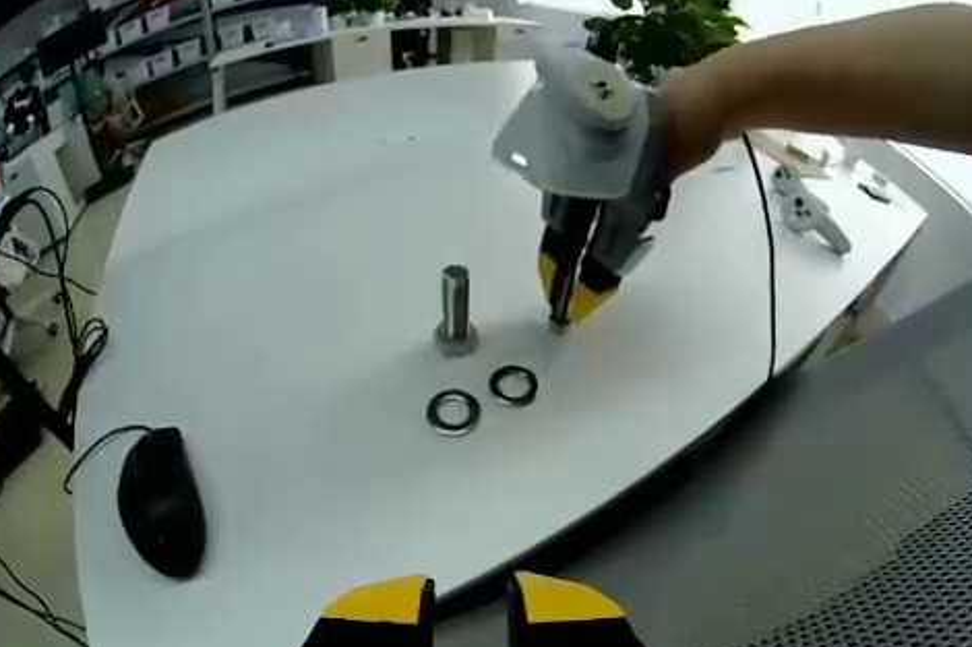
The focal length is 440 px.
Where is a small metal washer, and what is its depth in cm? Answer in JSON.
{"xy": [447, 428], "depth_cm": 28.8}
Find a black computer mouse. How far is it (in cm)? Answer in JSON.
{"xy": [162, 517], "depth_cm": 21.5}
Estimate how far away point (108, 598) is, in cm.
20.4
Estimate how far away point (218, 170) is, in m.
0.58
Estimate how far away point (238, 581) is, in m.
0.22
